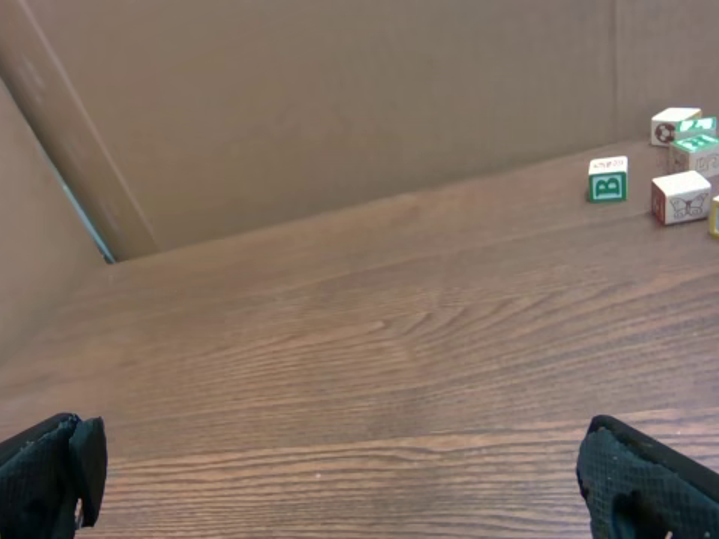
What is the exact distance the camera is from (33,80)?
652 mm

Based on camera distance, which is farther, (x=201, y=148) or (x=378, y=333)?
(x=201, y=148)

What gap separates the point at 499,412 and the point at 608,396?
0.061 meters

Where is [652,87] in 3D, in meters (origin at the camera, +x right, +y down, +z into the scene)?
(0.309, -0.193, 0.537)

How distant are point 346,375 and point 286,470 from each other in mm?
86

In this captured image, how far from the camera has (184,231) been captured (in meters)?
0.751

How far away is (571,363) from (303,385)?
186 mm

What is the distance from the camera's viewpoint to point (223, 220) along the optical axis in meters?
0.721

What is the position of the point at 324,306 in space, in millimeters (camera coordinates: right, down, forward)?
(-33, 34, 453)

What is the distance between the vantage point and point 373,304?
1.421 ft

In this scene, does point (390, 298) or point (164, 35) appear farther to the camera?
point (164, 35)

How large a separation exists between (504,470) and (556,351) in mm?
97

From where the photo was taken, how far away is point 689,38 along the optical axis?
0.508m

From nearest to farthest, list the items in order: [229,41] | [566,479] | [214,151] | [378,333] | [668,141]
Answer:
[566,479]
[378,333]
[668,141]
[229,41]
[214,151]

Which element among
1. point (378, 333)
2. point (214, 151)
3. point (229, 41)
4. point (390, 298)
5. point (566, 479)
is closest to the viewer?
point (566, 479)

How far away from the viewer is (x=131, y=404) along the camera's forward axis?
409mm

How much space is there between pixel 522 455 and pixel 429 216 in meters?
0.321

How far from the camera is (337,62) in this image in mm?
568

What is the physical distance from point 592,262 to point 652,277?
44 mm

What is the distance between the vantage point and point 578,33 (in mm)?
516

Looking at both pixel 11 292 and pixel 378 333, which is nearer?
pixel 378 333

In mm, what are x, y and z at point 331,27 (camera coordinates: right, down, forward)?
(-32, -274, 549)

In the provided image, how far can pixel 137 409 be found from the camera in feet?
1.314
